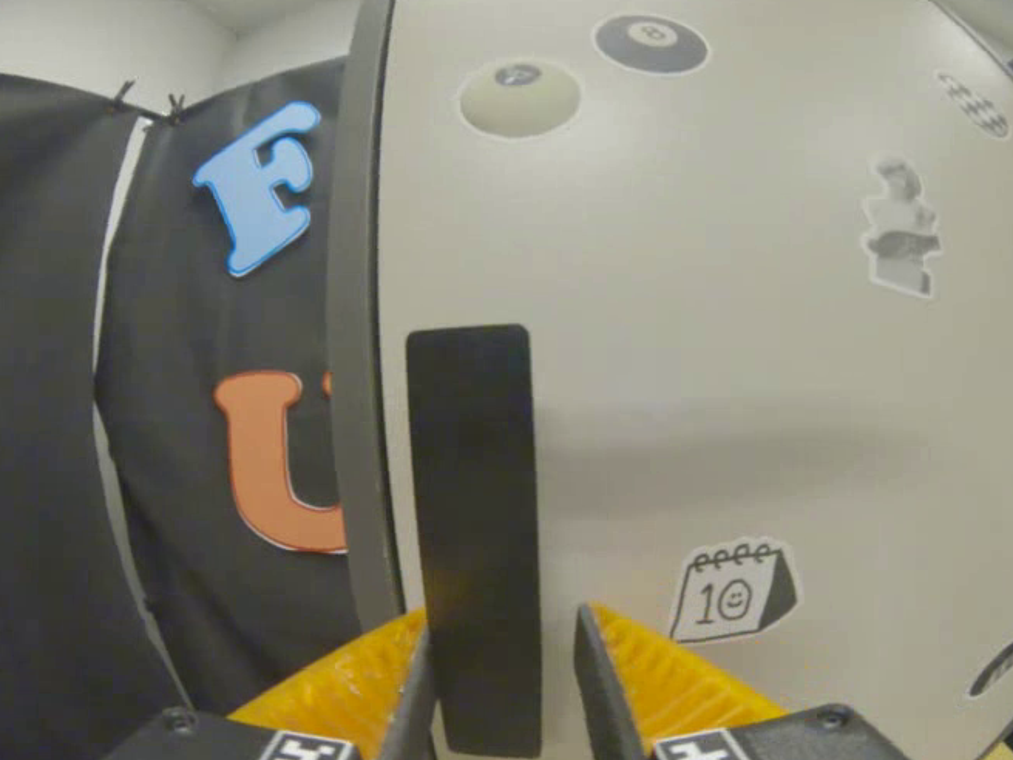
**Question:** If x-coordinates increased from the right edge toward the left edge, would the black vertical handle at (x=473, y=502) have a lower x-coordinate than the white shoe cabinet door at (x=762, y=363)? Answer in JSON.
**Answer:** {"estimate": "no"}

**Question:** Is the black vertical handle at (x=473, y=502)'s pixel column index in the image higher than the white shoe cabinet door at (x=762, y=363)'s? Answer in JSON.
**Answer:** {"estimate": "no"}

